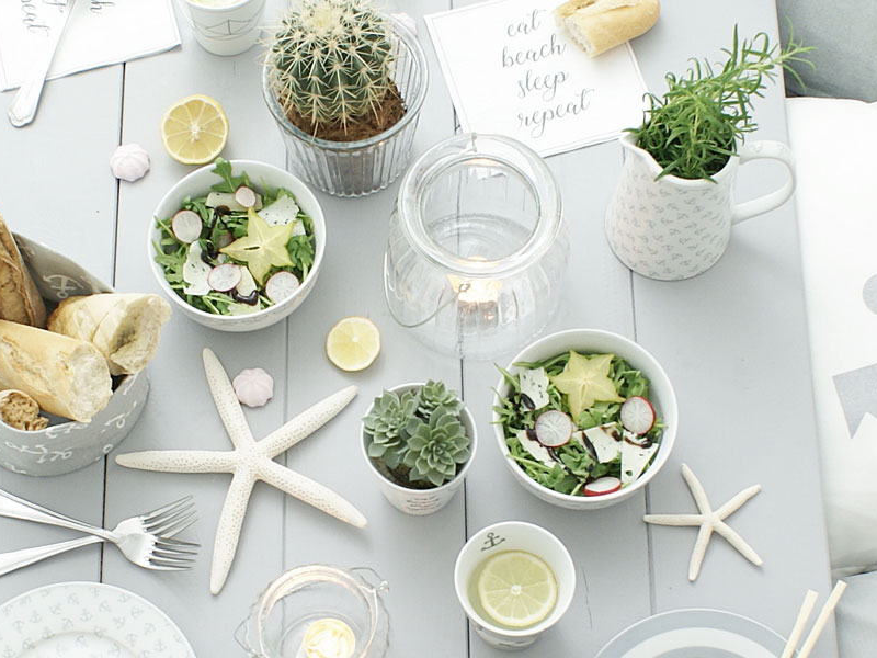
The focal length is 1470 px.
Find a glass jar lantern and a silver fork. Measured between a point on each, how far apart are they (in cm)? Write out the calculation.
Glass jar lantern: at (475, 248), depth ~ 119.9 cm
Silver fork: at (126, 535), depth ~ 116.6 cm
Offset in the image plane ~ 36.1 cm
Depth offset = 119.9 - 116.6 = 3.3 cm
Distance = sqrt(offset in the image plane**2 + depth offset**2) = sqrt(36.1**2 + 3.3**2) = 36.3 cm
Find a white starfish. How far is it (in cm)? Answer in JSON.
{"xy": [249, 463], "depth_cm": 116.9}
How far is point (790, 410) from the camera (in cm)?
117.5
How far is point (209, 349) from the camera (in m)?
1.22
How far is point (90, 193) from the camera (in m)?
1.27
